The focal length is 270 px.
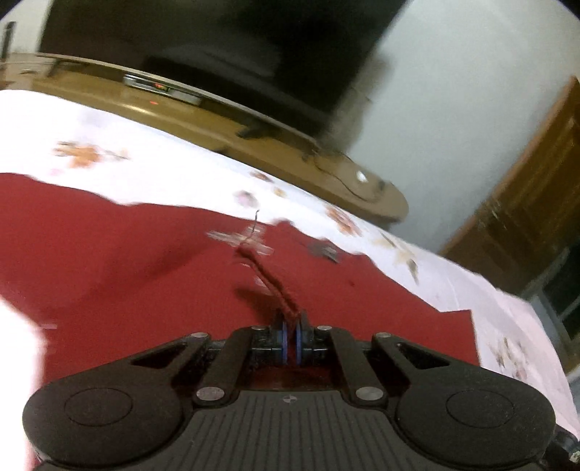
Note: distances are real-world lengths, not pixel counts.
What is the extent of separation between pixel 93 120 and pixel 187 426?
0.363 m

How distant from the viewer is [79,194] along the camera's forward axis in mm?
169

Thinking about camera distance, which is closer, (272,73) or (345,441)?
(345,441)

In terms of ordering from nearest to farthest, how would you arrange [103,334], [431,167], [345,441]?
[345,441] → [103,334] → [431,167]

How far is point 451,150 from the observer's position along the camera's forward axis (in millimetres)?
983

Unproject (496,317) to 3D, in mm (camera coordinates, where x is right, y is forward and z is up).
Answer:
(441, 438, -149)

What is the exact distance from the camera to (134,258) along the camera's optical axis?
0.517 feet

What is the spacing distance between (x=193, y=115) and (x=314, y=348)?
0.711 meters

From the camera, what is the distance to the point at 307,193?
1.218 ft

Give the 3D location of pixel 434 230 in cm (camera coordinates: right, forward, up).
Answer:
(73.5, 124.1, 9.2)

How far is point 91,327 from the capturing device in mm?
110

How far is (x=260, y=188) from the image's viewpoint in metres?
0.318

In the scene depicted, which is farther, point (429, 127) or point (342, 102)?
point (429, 127)

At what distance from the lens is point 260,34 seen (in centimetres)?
54.8

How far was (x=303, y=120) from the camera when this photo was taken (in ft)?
2.371

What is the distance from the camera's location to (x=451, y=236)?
1.252m

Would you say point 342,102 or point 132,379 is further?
point 342,102

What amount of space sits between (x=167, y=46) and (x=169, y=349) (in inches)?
32.36

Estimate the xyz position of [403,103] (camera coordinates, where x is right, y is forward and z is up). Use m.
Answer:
(0.443, 0.881, 0.564)

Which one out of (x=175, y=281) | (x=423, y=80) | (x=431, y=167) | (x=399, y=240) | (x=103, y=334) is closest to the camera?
(x=103, y=334)

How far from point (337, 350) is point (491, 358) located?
40.6 cm

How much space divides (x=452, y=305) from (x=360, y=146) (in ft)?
2.685

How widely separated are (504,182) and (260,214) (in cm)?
128.6
